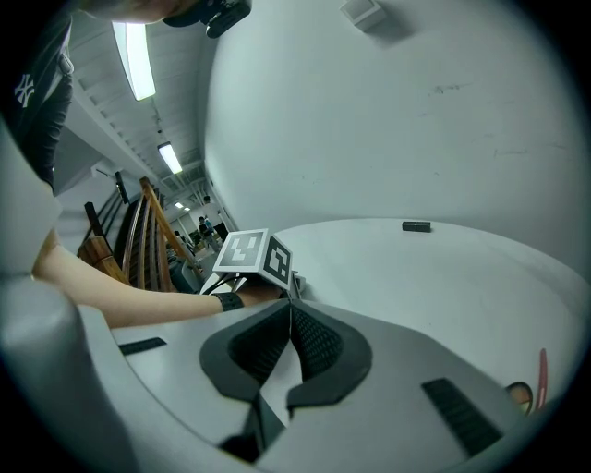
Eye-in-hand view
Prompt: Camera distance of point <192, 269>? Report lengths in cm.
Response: Approximately 223.7cm.

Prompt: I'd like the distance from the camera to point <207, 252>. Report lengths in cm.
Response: Around 392.2cm.

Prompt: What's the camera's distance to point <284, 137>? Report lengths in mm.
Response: 585mm.

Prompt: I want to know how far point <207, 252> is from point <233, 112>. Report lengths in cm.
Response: About 412.2cm.

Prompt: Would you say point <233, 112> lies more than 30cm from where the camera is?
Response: Yep.

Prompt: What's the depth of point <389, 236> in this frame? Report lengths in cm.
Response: Close to 33.5cm.

